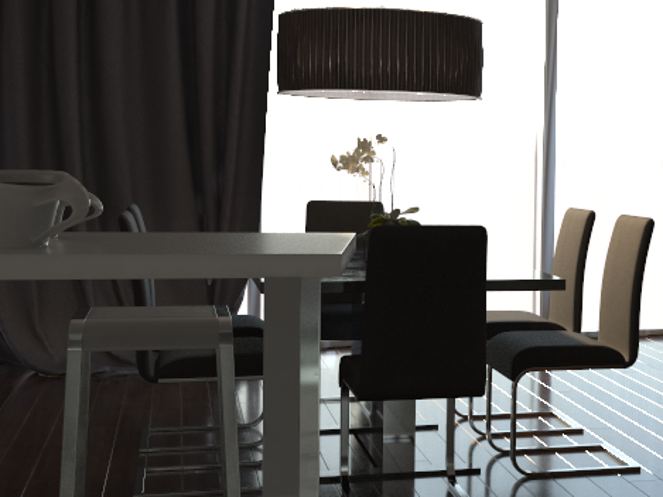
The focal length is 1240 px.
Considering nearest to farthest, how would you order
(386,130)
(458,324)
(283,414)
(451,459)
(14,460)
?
(283,414)
(458,324)
(451,459)
(14,460)
(386,130)

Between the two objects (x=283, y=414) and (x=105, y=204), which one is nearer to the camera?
(x=283, y=414)

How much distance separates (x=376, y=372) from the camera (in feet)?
13.0

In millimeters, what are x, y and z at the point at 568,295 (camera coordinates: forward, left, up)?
(5355, -1027, -208)

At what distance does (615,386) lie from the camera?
6.40 meters

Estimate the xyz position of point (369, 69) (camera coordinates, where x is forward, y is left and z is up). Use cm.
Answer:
(456, -14, 65)

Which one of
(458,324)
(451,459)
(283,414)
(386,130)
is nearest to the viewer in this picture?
(283,414)

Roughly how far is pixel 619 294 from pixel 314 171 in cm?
327

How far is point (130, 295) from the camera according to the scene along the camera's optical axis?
730cm

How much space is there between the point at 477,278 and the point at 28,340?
12.1ft

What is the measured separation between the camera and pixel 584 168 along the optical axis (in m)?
8.06

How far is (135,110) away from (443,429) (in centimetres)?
290

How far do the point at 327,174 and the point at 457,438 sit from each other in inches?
111

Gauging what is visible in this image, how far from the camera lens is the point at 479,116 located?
7.90 meters

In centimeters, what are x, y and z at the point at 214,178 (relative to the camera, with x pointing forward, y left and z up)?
(740, 66, 40)

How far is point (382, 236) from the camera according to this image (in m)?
3.87

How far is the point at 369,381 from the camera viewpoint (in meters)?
3.96

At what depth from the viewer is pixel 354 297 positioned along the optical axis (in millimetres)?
5386

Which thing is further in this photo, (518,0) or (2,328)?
(518,0)

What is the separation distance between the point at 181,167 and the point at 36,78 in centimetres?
89

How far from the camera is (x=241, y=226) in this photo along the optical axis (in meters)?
7.50

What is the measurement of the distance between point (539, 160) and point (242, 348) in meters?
3.91

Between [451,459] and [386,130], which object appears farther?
[386,130]
